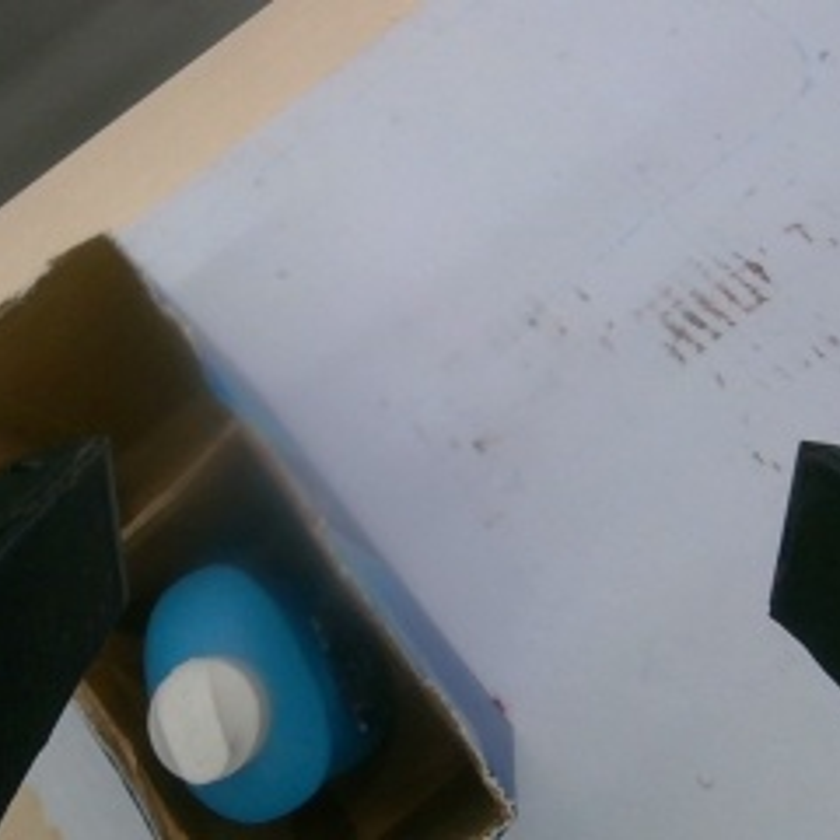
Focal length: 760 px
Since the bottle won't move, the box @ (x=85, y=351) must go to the right in the image to meet it.
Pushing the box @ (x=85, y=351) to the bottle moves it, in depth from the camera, closer
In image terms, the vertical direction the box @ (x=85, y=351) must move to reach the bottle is down.
